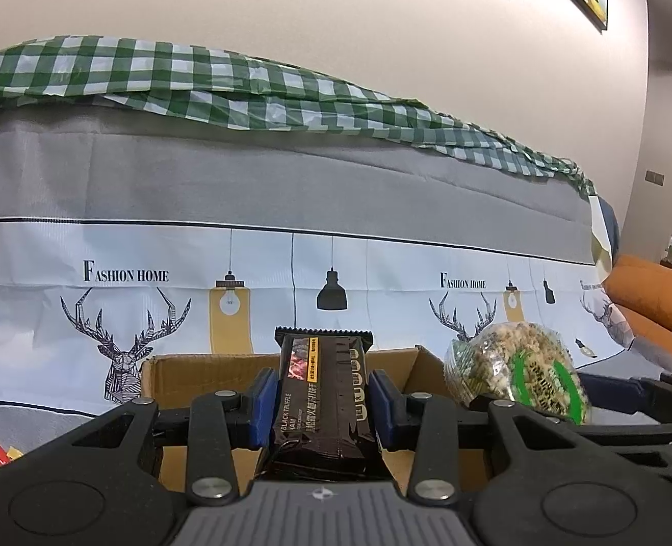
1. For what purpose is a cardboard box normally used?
It is normally used for storing or transporting goods.
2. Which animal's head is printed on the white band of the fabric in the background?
A deer with antlers
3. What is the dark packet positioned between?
The two gripper fingers
4. What's the depth to the open cardboard box seen at [204, 371]? Roughly is fine.
I'd estimate 281 millimeters.
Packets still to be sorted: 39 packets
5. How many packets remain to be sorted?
39 packets
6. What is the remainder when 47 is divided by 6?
The remainder is 5
